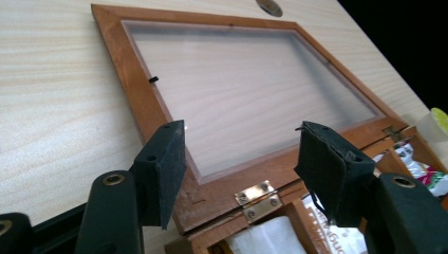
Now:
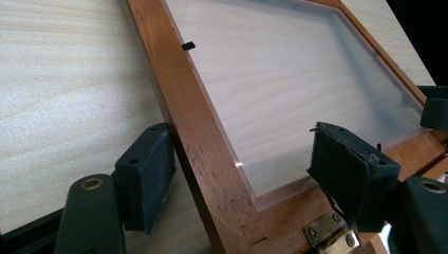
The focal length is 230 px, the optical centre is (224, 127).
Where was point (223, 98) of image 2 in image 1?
[191, 114]
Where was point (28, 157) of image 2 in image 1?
[47, 166]
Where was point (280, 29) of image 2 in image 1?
[242, 54]
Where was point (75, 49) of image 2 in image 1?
[76, 90]
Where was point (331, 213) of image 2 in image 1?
[260, 184]
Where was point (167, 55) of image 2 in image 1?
[138, 87]
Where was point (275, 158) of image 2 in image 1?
[238, 156]
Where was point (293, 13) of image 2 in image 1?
[254, 39]
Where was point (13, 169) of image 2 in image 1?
[38, 175]
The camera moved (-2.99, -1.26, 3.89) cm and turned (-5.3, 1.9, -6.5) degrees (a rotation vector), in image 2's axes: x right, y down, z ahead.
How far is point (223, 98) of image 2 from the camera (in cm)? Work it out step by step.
In image 1: (191, 114)
Lens distortion: small
Corrected for the turn = (191, 114) rotated by (5.3, -1.9, 6.5) degrees = (186, 88)
Disparity in x = 186 - 223 = -37 px
Pixels from centre = 186 - 224 = -38 px
Depth = (focal length · move right - pixels from centre · move ahead) / disparity = (230 · (-2.99) - (-38) · 3.89) / (-37) = (-687.7 - (-147.82)) / (-37) = -539.88 / (-37) = 14.6 cm
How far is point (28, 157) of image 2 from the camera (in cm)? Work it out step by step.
In image 1: (47, 166)
Lens distortion: small
Corrected for the turn = (47, 166) rotated by (5.3, -1.9, 6.5) degrees = (34, 124)
Disparity in y = 124 - 157 = -33 px
Pixels from centre = 124 - 127 = -3 px
Depth = (focal length · move down - pixels from centre · move ahead) / disparity = (230 · (-1.26) - (-3) · 3.89) / (-33) = (-289.8 - (-11.67)) / (-33) = -278.13 / (-33) = 8.4 cm
